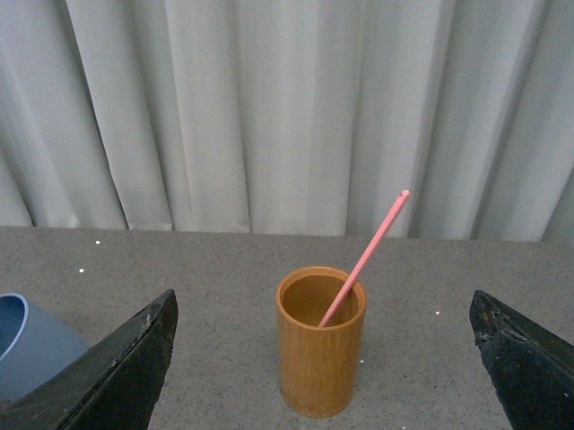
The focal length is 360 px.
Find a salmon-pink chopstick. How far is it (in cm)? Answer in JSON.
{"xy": [405, 194], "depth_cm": 29.7}
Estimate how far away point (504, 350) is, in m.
0.09
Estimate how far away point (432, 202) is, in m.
0.63
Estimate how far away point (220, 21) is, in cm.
45.8
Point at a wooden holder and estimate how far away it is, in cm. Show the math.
Position in the image: (317, 357)
Edges: (279, 341), (360, 341)
Size in the image = 360 − 279 = 81 px
Physical size ≈ 7.0 cm
Depth = focal length × physical size / size in the image = 360 × 7.0 / 81 = 31.1 cm
